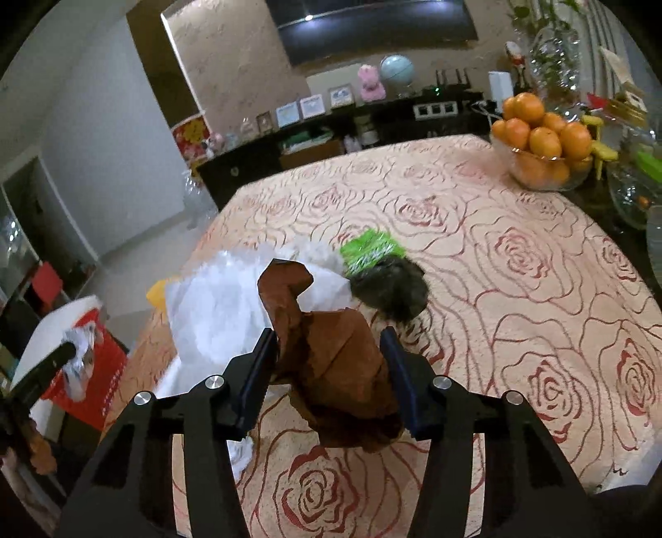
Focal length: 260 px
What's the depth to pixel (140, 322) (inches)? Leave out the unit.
43.3
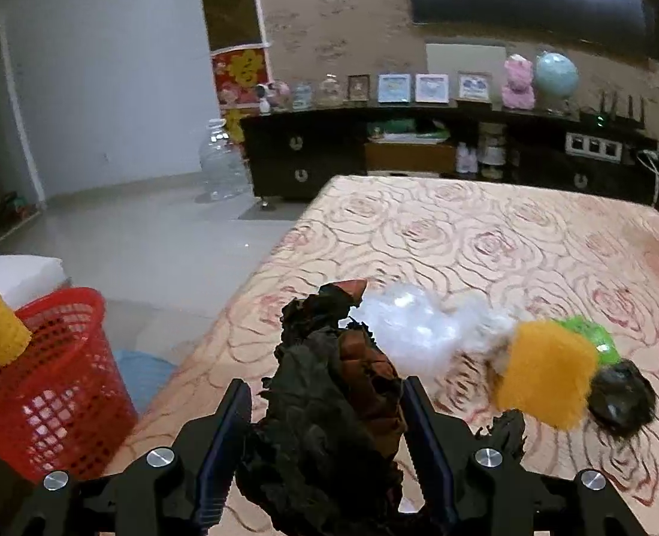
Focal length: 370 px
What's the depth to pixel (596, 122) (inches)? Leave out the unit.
40.8
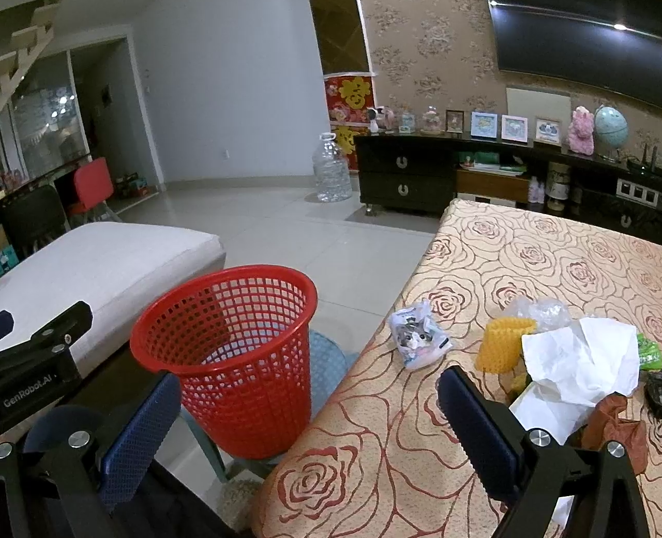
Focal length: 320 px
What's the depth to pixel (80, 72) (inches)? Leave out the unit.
111.4
